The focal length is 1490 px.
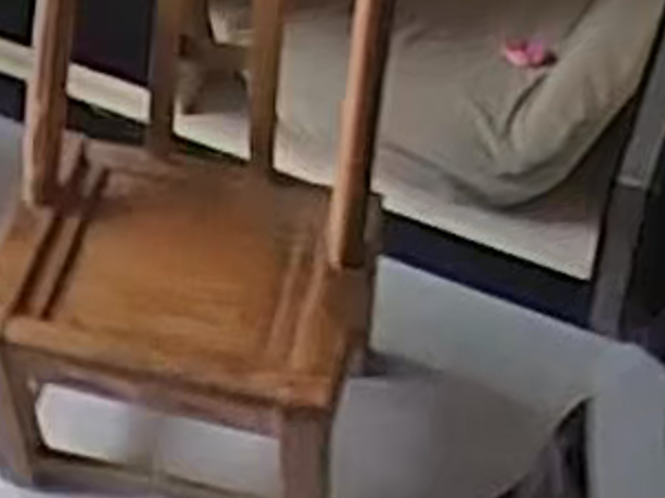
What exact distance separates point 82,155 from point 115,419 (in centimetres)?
38.8

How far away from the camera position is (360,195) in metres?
1.46

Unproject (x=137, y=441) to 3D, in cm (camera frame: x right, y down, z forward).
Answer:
(-24.1, 23.8, 184.5)

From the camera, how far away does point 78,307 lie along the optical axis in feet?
4.99

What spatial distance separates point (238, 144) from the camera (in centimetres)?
193.0

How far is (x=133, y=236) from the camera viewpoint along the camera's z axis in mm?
1533

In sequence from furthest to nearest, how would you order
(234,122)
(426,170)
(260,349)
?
(234,122)
(426,170)
(260,349)

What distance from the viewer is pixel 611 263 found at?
5.620 feet

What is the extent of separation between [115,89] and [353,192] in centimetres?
57.8

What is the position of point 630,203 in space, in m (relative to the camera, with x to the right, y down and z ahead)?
(0.321, -0.050, 1.634)

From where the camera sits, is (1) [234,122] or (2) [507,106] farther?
(1) [234,122]

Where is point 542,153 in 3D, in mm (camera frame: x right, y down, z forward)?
(227, -104, 1628)

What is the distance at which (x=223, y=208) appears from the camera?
156.1 cm

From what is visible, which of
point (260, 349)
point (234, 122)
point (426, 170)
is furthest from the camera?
point (234, 122)

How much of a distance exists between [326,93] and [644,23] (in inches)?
15.18

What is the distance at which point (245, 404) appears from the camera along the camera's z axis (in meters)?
1.50

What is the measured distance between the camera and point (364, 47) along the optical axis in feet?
4.61

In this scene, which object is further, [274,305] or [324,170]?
[324,170]

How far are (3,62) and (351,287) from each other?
0.74 m

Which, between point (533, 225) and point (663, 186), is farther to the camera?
point (533, 225)

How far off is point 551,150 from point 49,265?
551 mm

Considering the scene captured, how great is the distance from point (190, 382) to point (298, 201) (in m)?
0.23

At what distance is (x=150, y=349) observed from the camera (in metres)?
1.52
